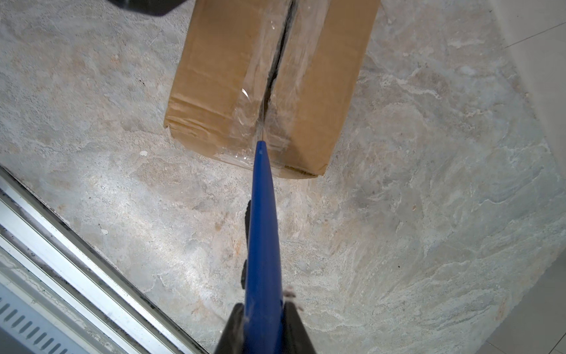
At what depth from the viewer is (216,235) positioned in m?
0.31

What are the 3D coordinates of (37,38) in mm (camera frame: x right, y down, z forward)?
(-286, -152, 237)

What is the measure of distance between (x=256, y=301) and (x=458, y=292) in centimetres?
54.7

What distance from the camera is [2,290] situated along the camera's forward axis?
0.747 feet

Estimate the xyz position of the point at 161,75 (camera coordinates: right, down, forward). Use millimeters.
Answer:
(-161, -123, 280)

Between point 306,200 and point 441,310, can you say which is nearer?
point 306,200

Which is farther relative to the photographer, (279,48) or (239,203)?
(239,203)

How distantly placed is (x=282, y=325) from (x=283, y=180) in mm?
269

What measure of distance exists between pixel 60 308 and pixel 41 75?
0.27 meters

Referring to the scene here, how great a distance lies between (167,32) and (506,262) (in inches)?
28.35

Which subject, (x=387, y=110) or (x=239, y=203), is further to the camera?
(x=387, y=110)

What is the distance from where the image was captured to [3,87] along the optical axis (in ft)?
0.75

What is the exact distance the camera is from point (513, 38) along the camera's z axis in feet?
1.51

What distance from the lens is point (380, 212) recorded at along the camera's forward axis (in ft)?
1.30

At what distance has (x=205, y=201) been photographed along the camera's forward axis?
1.000 feet

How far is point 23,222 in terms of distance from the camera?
23.6cm

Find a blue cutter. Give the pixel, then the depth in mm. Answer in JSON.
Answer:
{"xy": [263, 232], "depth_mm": 95}

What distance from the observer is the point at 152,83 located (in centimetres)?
27.7
